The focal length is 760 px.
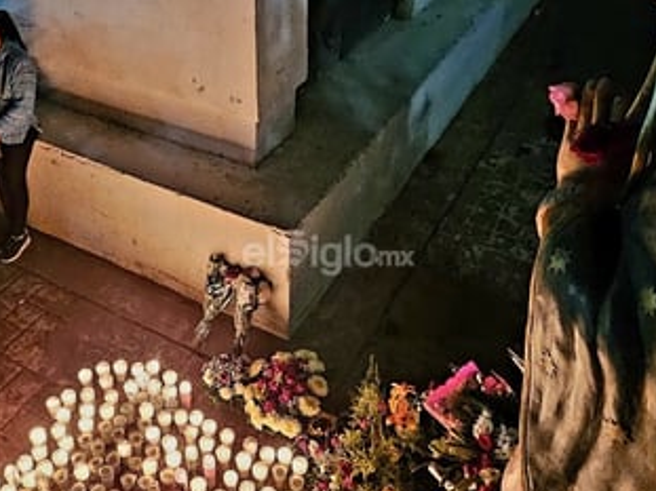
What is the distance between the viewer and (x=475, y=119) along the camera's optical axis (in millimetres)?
7059

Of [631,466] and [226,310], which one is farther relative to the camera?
[226,310]

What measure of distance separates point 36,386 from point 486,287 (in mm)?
2958

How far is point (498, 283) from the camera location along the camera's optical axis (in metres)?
5.36

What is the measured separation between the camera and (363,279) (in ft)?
17.4

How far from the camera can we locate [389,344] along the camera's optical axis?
4.88m

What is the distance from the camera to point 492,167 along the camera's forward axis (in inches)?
254

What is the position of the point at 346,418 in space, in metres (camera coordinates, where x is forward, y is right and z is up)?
(4.36, 0.08, -0.93)

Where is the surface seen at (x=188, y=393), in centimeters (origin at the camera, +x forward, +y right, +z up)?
(439, -82, -83)

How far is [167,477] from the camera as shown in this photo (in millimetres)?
4035

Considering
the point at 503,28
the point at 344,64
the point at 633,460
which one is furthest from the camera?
the point at 503,28

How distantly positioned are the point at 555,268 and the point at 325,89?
11.8 ft

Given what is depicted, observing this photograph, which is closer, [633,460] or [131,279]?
[633,460]

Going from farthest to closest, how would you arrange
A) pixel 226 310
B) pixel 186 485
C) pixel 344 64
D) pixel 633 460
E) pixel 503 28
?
pixel 503 28 > pixel 344 64 > pixel 226 310 > pixel 186 485 > pixel 633 460

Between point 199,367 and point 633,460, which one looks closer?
point 633,460

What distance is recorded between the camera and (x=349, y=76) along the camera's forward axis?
5.63 m

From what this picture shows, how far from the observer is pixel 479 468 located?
12.6 feet

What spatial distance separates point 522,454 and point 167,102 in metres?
3.13

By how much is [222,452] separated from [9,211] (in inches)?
90.8

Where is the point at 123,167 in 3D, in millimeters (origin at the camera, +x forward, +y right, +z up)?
(4717, -1322, 502)

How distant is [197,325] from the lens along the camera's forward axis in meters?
4.90

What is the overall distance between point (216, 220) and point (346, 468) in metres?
1.55

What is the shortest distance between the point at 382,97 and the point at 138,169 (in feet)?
6.25
